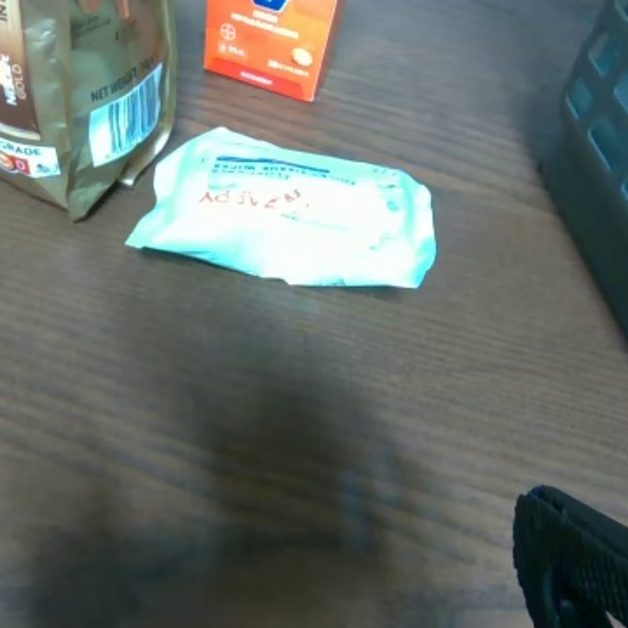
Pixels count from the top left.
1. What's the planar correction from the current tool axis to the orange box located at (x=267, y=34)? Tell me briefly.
Go 0.015 metres right and 0.075 metres up.
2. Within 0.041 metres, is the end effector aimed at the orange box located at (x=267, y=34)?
no
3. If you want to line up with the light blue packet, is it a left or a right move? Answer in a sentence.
Relative to my fingers, the light blue packet is on my right.
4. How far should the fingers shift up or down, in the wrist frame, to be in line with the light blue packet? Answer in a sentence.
Looking through the wrist camera, the vertical separation between the gripper's forward line and the light blue packet is 0.005 metres up.
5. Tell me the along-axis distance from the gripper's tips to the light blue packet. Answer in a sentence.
In the pointing direction, the distance still to close between the jaws and the light blue packet is 0.157 metres.
